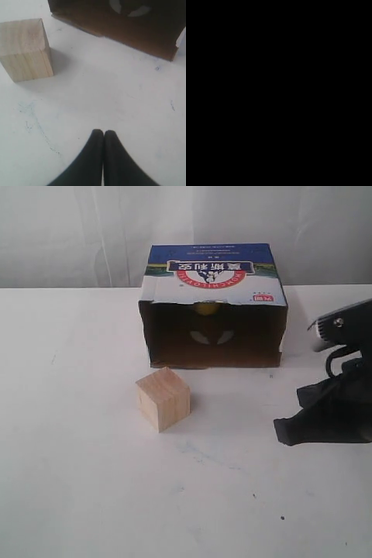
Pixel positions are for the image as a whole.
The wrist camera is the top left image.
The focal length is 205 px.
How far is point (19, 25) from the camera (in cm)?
28.2
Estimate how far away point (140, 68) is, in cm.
33.4
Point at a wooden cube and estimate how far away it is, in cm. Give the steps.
Pixel: (24, 49)
Edge pixels: (18, 20), (28, 80)
Span in pixels = sqrt((28 - 18)^2 + (80 - 20)^2) = 61 px
Actual span ≈ 8.4 cm
Distance = focal length * actual span / span in pixels = 205 * 8.4 / 61 = 28.2 cm
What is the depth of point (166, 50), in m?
0.34
